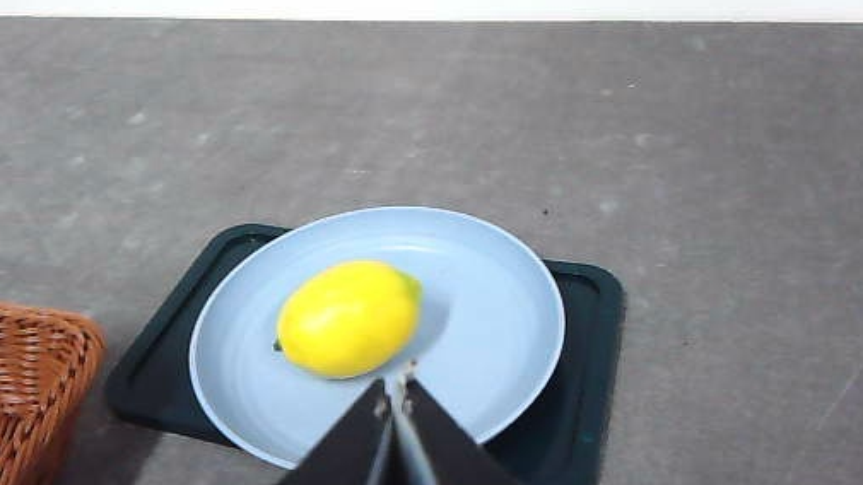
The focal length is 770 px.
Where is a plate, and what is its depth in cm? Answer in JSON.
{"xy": [493, 313], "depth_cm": 43.1}
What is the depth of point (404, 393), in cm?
12.1
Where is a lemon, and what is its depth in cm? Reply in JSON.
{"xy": [344, 316], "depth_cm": 38.0}
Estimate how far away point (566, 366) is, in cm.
40.7
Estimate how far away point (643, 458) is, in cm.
36.7
